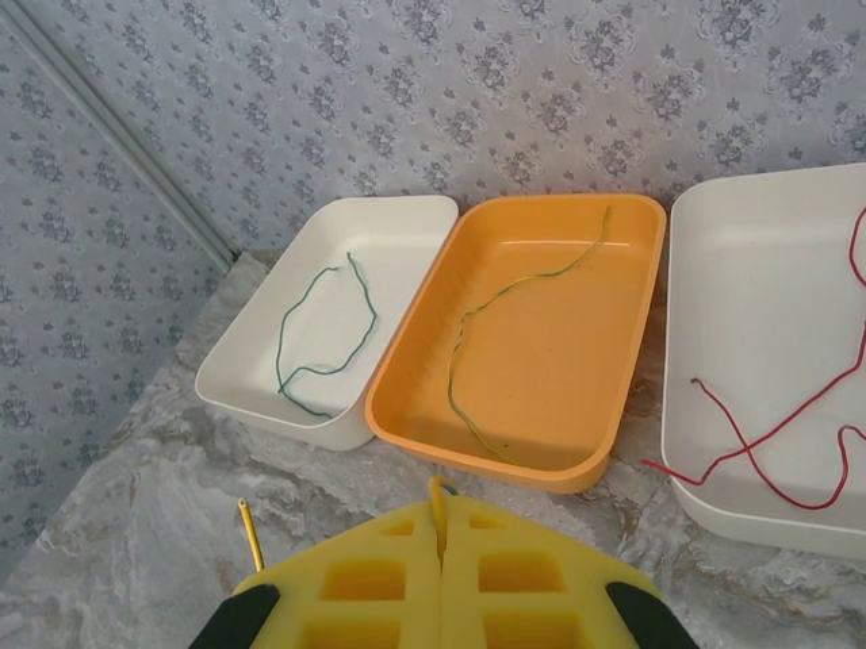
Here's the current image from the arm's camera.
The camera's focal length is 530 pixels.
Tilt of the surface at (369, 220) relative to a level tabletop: 83 deg
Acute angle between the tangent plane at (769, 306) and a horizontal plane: 1 deg
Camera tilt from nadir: 46 deg
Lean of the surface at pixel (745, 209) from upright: 7 deg
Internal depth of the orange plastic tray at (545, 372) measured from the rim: 7 centimetres
